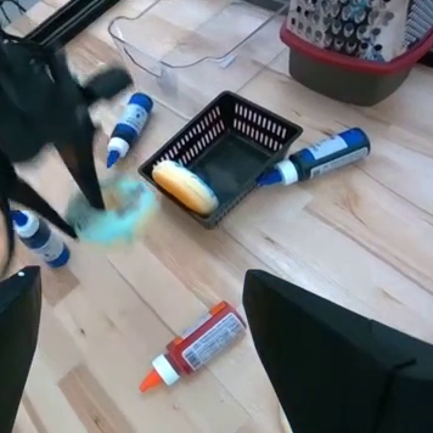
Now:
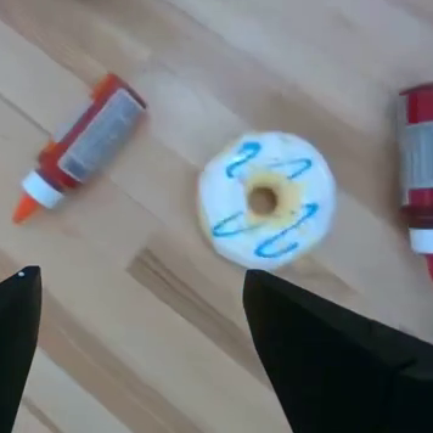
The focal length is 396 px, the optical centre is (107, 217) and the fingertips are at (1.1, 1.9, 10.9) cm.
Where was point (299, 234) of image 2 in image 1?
out of view
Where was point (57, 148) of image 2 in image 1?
[183, 343]
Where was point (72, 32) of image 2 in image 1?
[199, 270]
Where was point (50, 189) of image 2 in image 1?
[172, 370]
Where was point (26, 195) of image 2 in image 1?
[153, 371]
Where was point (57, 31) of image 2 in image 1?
[189, 268]
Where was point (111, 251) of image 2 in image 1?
[205, 430]
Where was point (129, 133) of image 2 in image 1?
[232, 342]
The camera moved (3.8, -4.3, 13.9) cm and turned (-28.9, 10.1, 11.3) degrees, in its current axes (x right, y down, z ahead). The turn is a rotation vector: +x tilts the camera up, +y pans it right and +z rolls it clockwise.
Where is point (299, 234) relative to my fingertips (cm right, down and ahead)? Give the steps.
In image 1: out of view, so can't triangulate
Depth ≈ 22.8 cm
Right of the camera = (x − centre x) × depth / focal length = (299 − 107) × 22.8 / 396 = 11.1 cm
Down from the camera = (y − centre y) × depth / focal length = (234 − 217) × 22.8 / 396 = 1.0 cm
From the fingertips = (right, down, depth) − fingertips = (11.1, 1.0, 22.8) − (1.1, 1.9, 10.9) = (10.0, -0.9, 11.9) cm
Between the fingers? no
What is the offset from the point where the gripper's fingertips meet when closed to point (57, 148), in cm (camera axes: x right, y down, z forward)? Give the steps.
In image 1: (183, 343)
Lens distortion: small
Without the rotation = (183, 343) rotated by (28.9, -10.1, -11.3) degrees = (113, 129)
Disparity in x = 113 − 57 = 56 px
Pixels from centre = 113 − 107 = 6 px
Depth = (focal length × move right − pixels from centre × move ahead) / disparity = (396 × 3.8 − 6 × 13.9) / 56 = (1504.8 − 83.4) / 56 = 1421.4 / 56 = 25.4 cm
Right of the camera = (x − centre x) × depth / focal length = (57 − 107) × 25.4 / 396 = -3.2 cm
Down from the camera = (y − centre y) × depth / focal length = (148 − 217) × 25.4 / 396 = -4.4 cm
From the fingertips = (right, down, depth) − fingertips = (-3.2, -4.4, 25.4) − (1.1, 1.9, 10.9) = (-4.3, -6.3, 14.5) cm
Between the fingers? no
